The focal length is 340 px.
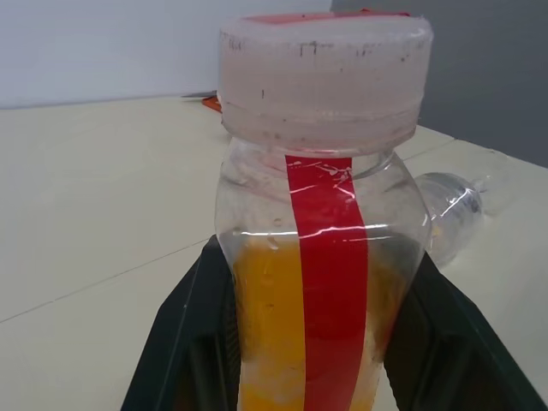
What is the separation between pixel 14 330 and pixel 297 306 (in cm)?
21.1

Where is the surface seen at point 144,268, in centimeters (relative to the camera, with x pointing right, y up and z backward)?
(-9.7, -4.7, -24.6)

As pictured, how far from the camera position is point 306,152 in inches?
2.45

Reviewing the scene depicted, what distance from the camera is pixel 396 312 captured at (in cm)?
6.6

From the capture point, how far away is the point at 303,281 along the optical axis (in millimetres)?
60

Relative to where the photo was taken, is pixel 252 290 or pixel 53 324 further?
pixel 53 324

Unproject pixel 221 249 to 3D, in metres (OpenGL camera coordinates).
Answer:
(-0.012, -0.010, -0.074)

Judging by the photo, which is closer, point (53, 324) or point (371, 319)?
point (371, 319)

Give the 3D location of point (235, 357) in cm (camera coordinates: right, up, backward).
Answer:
(-0.9, -3.2, -6.9)

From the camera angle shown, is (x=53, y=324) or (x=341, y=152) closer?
(x=341, y=152)

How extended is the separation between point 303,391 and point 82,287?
20.5 centimetres

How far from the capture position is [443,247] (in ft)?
0.872

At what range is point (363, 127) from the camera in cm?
5.8

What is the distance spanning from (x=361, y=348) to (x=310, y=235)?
0.089 feet

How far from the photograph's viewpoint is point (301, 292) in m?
0.061

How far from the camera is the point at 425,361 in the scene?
61mm

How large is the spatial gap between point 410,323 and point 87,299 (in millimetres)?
216

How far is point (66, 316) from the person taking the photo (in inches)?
8.04

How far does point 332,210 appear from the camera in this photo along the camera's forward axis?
0.202ft

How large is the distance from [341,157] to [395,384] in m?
0.048
